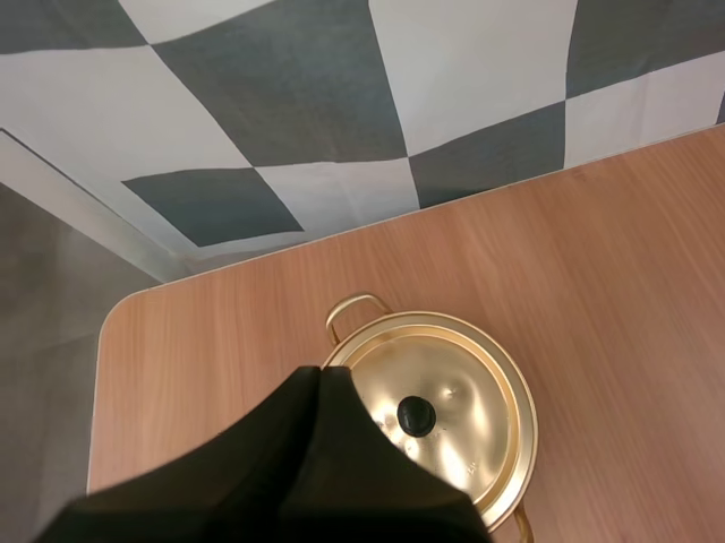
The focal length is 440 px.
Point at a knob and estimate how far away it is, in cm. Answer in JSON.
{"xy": [417, 416], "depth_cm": 29.9}
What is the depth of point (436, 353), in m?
0.344
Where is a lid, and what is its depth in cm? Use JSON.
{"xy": [470, 402], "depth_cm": 32.5}
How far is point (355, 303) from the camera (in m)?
0.453
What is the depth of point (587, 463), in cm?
35.0
